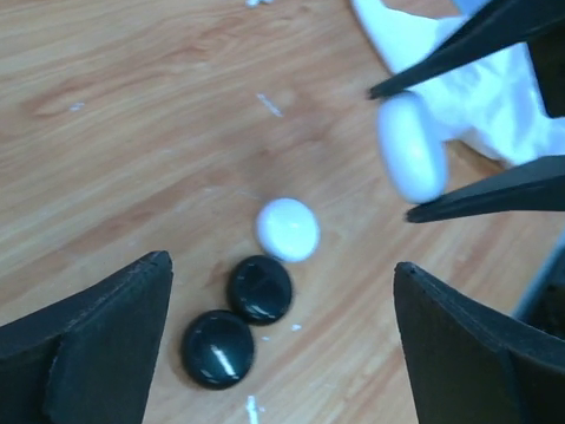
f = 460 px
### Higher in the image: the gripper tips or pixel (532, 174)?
pixel (532, 174)

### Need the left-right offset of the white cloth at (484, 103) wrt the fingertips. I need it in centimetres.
right 21.4 centimetres

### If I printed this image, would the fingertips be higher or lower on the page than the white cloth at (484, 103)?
lower

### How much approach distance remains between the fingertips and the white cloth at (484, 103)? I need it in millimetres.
331 millimetres

